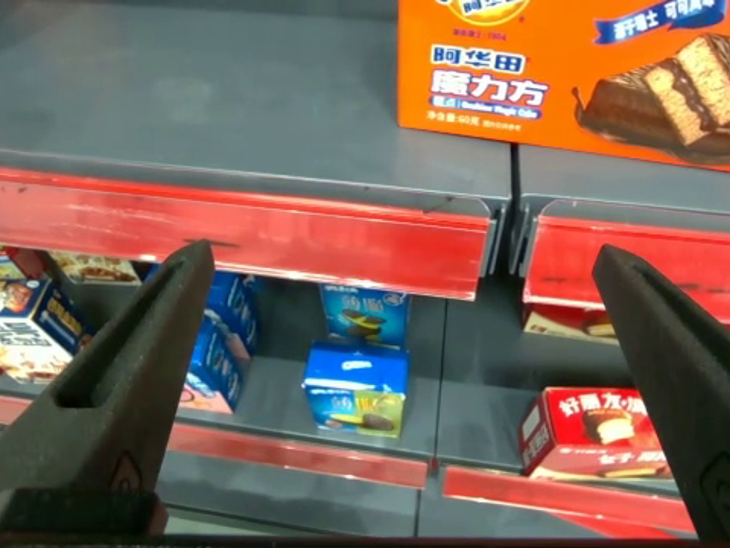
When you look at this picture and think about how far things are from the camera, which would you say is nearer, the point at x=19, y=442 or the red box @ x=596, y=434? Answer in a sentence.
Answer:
Comparing how far the point at x=19, y=442 and the red box @ x=596, y=434 are from the camera, the nearer is the point at x=19, y=442.
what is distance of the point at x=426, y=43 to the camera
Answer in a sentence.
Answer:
From where the picture was taken, the point at x=426, y=43 is about 8.1 inches away.
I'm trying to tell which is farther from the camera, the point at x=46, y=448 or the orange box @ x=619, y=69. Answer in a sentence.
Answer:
Between the point at x=46, y=448 and the orange box @ x=619, y=69, the more distant from the lens is the orange box @ x=619, y=69.
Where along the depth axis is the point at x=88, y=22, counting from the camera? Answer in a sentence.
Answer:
The range from the camera to the point at x=88, y=22 is 12.5 inches.
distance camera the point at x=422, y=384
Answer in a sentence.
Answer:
The camera sees the point at x=422, y=384 at a depth of 23.3 inches.
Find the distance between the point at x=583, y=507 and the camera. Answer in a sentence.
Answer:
The photo places the point at x=583, y=507 at a depth of 21.3 inches.
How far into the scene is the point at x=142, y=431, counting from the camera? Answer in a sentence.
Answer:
Measured from the camera, the point at x=142, y=431 is 3.4 inches away.
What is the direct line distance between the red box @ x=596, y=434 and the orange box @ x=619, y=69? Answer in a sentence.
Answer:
The Euclidean distance from the red box @ x=596, y=434 to the orange box @ x=619, y=69 measures 14.2 inches.
